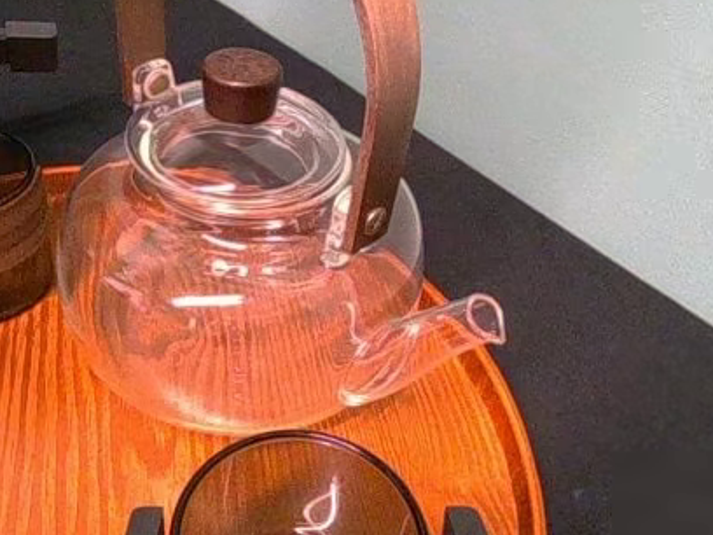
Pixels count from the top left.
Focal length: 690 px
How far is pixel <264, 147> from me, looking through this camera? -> I'd say 23.9 cm.
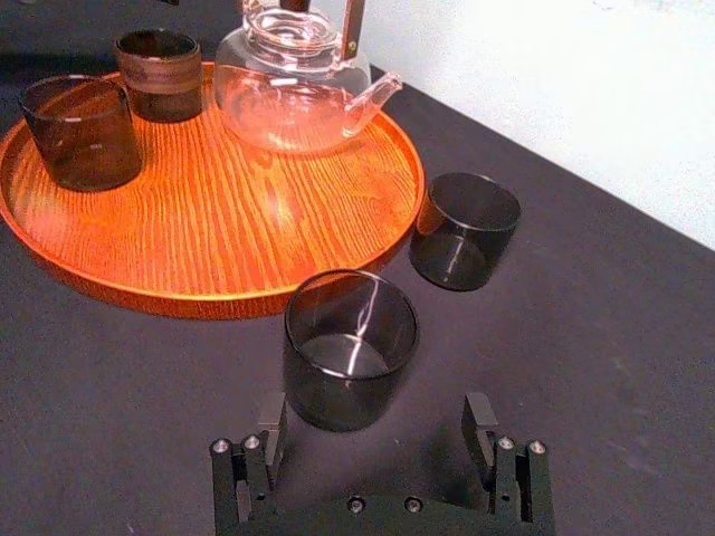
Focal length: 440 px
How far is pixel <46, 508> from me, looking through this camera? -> I'd say 18.8 cm.
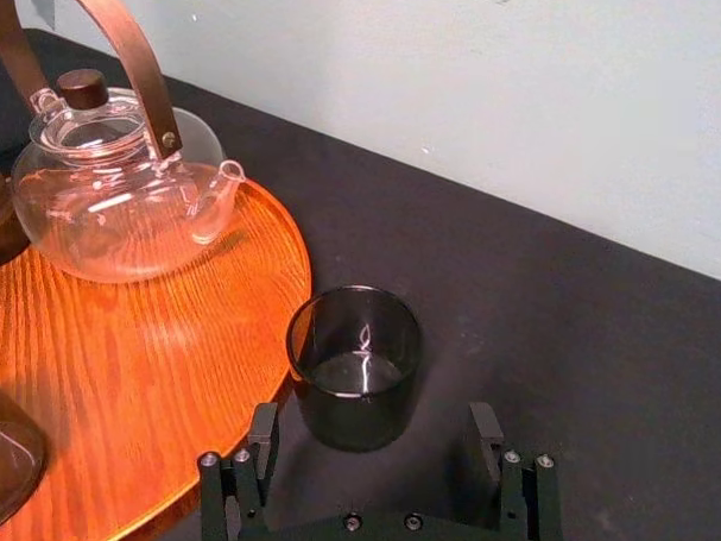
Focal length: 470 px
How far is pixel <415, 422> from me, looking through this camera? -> I'd say 25.5 cm.
